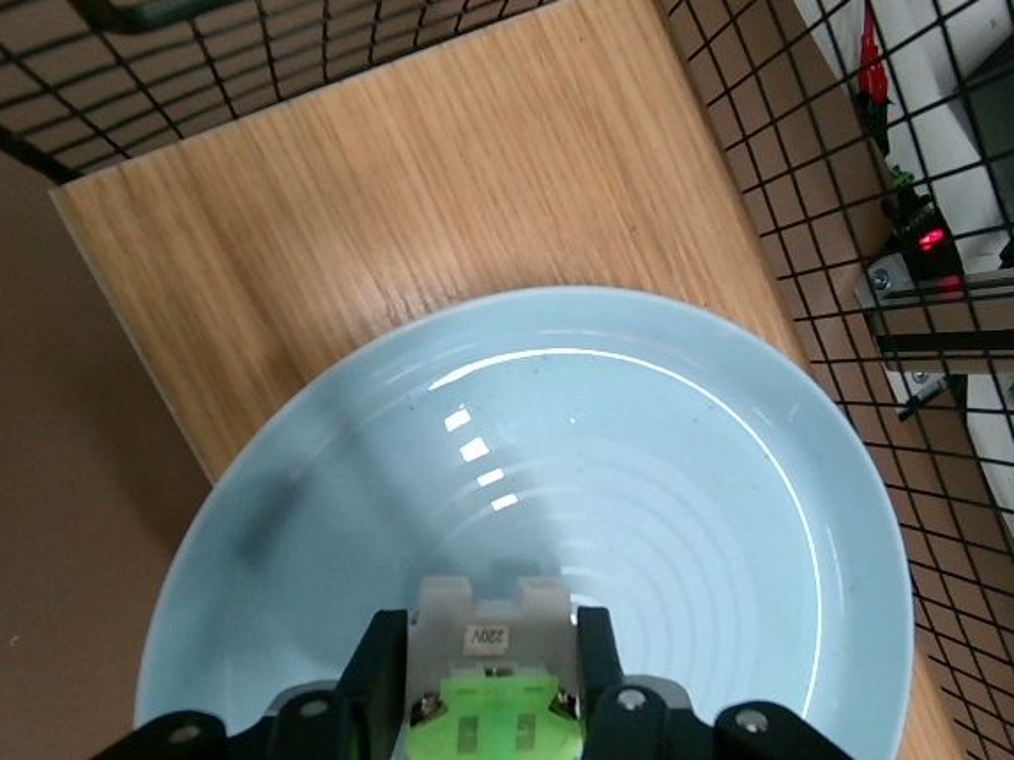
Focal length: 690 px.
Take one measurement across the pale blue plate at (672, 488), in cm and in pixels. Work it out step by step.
Real span ≈ 16.6 cm
Edges: (210, 494), (903, 546)
Span in the image = √((903 − 210)² + (546 − 494)²) = 695 px
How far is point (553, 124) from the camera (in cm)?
17.4
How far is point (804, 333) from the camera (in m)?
0.380
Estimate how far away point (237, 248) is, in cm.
15.6
